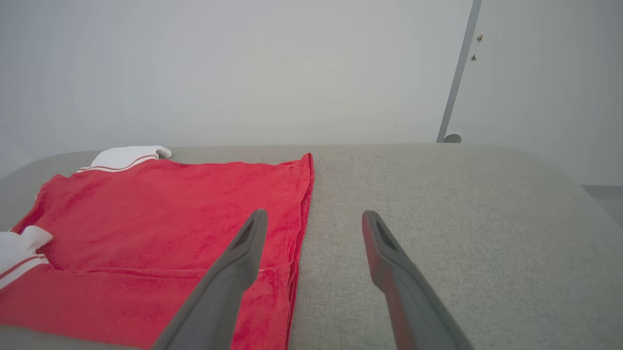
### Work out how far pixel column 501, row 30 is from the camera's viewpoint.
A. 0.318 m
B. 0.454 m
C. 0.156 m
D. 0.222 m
B.

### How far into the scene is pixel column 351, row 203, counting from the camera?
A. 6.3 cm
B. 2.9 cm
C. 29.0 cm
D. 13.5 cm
C.

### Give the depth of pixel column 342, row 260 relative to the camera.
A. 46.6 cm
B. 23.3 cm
B.

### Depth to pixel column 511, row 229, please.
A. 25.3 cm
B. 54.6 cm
A.

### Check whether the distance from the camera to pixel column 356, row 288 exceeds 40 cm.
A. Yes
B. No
B.

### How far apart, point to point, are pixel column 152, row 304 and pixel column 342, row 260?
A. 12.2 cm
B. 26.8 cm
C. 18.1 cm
C.

